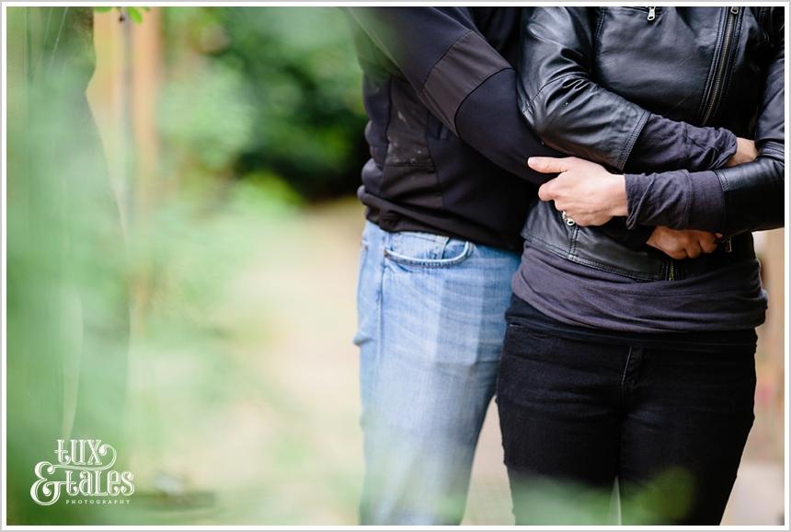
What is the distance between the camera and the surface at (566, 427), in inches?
71.9
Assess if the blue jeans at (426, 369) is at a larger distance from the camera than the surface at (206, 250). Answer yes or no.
Yes
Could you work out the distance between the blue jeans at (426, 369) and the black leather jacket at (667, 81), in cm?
58.8
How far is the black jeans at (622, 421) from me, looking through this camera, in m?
1.839
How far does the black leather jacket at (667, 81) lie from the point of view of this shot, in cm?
175.8
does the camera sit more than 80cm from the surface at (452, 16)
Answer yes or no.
Yes
